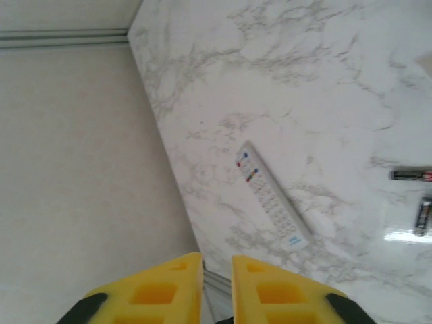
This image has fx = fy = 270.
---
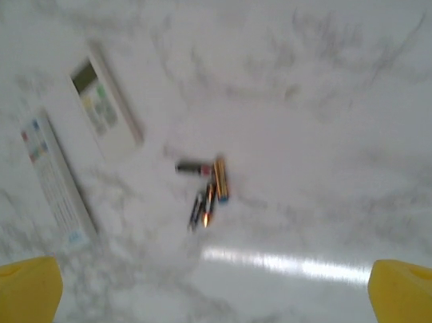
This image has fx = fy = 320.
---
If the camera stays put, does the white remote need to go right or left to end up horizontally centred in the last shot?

right

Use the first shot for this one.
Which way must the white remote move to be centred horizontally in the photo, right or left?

left

